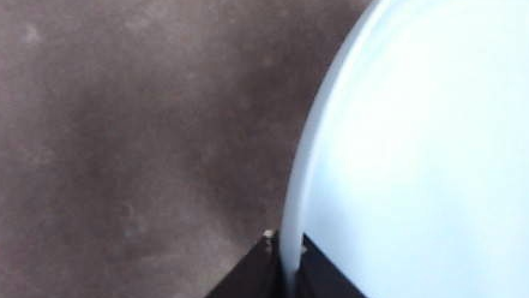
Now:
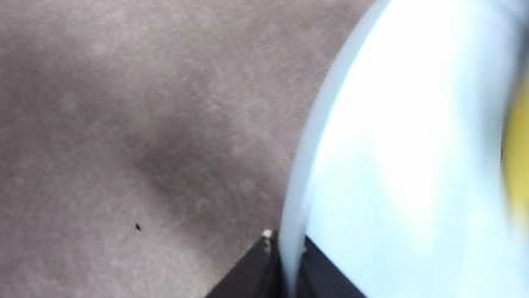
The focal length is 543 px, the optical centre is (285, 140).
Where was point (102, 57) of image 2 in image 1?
[270, 67]
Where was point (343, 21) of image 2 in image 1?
hidden
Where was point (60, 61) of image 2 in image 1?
[238, 70]
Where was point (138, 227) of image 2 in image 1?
hidden
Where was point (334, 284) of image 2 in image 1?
on the gripper
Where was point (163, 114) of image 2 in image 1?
hidden
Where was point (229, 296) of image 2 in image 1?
on the gripper
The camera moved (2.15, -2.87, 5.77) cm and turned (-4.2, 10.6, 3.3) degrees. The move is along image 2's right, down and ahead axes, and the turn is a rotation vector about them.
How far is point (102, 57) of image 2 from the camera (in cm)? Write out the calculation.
Match in image 1: (270, 67)
Lens distortion: small
With the camera's turn undone = (270, 67) rotated by (4.2, -10.6, -3.3) degrees = (161, 28)
Shift in x = 161 - 102 = 59 px
Pixels from centre = 161 - 285 = -124 px
Depth = (focal length · move right - pixels from centre · move ahead) / shift = (543 · 2.15 - (-124) · 5.77) / 59 = (1167.45 - (-715.48)) / 59 = 1882.93 / 59 = 31.9 cm
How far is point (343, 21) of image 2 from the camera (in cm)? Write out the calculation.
Match in image 1: hidden, so can't triangulate
Depth by eye ≈ 37.9 cm
